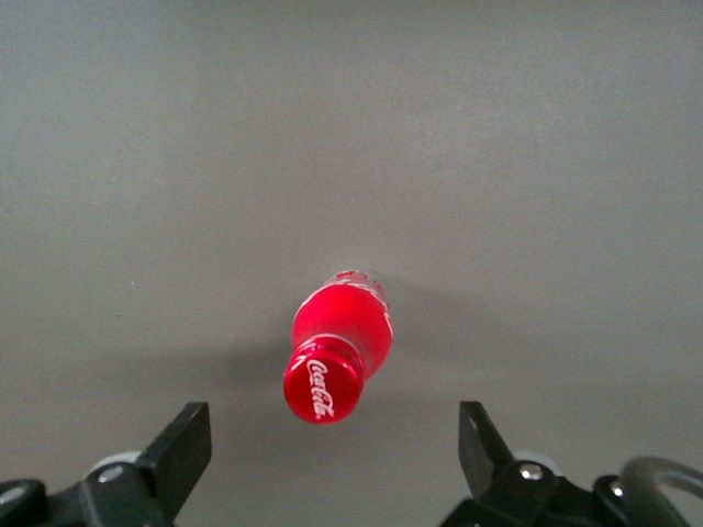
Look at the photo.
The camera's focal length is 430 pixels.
1. Please estimate the fingertips' distance from the bottle @ (343, 332).
Roughly 2.8 cm
